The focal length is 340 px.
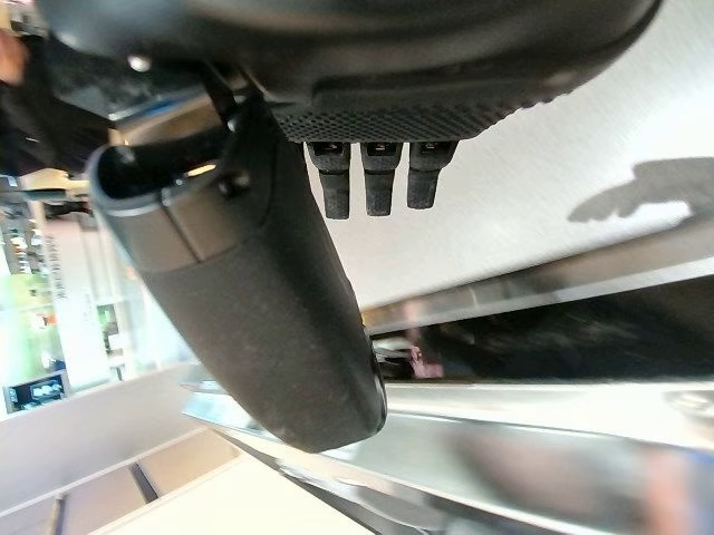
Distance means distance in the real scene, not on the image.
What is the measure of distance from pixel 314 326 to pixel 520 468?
0.388 feet

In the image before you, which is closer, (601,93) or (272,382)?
(272,382)

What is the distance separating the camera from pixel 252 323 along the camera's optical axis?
0.063 metres

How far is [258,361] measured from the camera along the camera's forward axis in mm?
70

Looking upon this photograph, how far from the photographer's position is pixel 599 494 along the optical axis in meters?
0.117

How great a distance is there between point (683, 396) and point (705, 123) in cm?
8.7

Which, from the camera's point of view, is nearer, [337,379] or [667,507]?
[337,379]

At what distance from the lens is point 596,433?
12.3cm

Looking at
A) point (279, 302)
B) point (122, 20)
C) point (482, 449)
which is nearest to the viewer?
point (122, 20)

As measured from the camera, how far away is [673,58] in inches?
3.78

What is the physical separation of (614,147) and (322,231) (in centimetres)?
10.8

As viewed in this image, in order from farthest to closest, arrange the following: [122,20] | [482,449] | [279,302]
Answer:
1. [482,449]
2. [279,302]
3. [122,20]

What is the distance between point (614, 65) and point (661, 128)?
0.080 ft

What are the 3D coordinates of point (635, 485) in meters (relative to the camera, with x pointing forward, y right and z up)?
(0.113, 0.094, -0.070)

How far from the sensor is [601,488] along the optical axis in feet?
0.384

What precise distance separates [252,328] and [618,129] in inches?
5.06

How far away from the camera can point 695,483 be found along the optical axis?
0.104 metres

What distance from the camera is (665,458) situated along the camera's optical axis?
0.362ft

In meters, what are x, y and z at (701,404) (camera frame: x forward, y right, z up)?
(0.109, 0.113, -0.041)

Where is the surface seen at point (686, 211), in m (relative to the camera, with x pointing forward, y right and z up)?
(0.105, 0.104, 0.021)

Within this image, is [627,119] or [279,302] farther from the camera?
[627,119]

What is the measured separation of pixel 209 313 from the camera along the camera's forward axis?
0.061 m

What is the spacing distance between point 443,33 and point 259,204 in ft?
0.116
